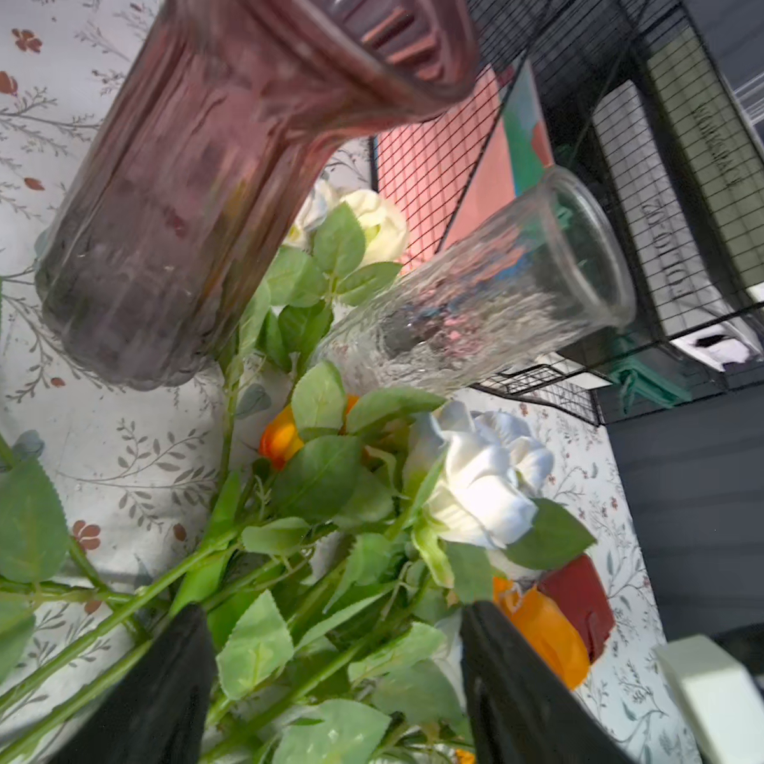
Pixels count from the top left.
For someone facing the camera, would it be right to tell them the white rose at (482,510) is on their right compared to the purple vase? no
Going to the white rose at (482,510) after the purple vase, would the gripper head left or right? right
First claim: the purple vase is nearer the camera than the white rose at (482,510). Second claim: the white rose at (482,510) is nearer the camera than the purple vase. Which is true, the second claim or the first claim? the first claim
Measuring distance in pixels from the image's bottom edge, which of the white rose at (482,510) or the purple vase is closer? the white rose
